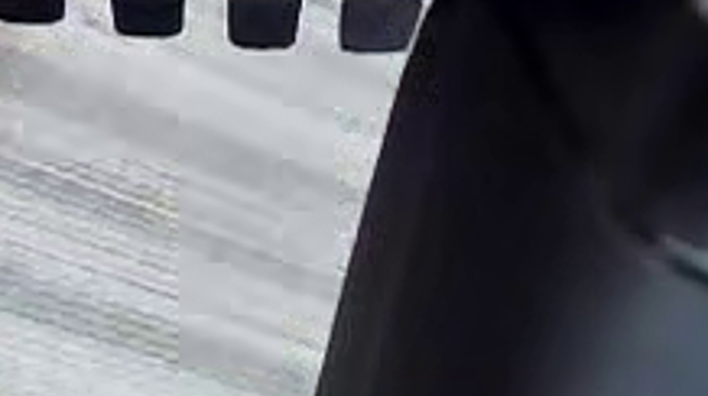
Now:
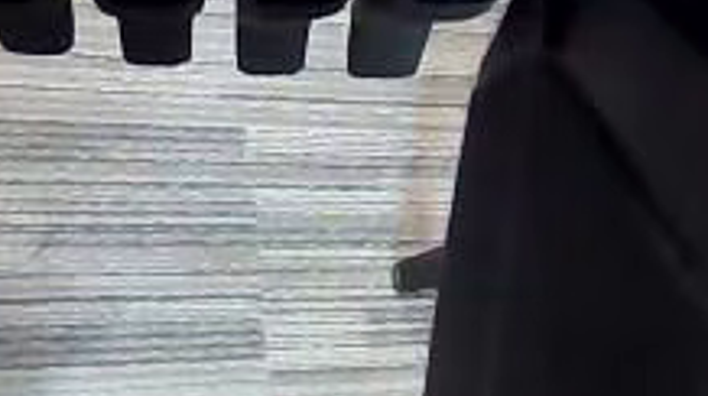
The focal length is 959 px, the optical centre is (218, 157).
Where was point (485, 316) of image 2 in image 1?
on the gripper
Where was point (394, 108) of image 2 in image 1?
hidden
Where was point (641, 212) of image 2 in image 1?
on the gripper
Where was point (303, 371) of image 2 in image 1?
out of view
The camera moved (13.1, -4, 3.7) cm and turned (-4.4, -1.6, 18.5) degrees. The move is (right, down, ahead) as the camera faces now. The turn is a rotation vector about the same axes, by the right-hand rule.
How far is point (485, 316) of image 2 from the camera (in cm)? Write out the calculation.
Match in image 1: it moves with the camera, so can't triangulate
Depth ≈ 5.7 cm
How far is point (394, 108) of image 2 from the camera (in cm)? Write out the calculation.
Match in image 1: hidden, so can't triangulate
Depth ≈ 65.8 cm
